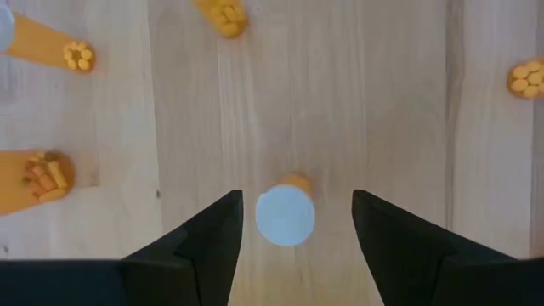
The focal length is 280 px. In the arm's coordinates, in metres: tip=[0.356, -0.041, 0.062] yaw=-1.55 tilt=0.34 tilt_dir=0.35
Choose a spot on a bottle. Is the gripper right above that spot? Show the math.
Bottle: pixel (286, 216)
Spot straight below the gripper: (300, 199)
Error right in the picture ≈ -0.006 m
Error up in the picture ≈ -0.008 m
Picture right, in the arm's axes = (cos(yaw), sin(yaw)) = (cos(-1.55), sin(-1.55)) = (0.021, -1.000)
Picture up, in the arm's axes = (-sin(yaw), cos(yaw)) = (1.000, 0.021)
Move = error right · picture right + error up · picture up = -0.006 · (0.021, -1.000) + (-0.008) · (1.000, 0.021) = (-0.008, 0.006) m
Goal = tip + move = (0.356, -0.041) + (-0.008, 0.006) = (0.348, -0.035) m
Distance to move = √((-0.008)² + 0.006²) = 0.010 m
Lined up (within 0.02 m)? 0.010 < 0.02, so yes
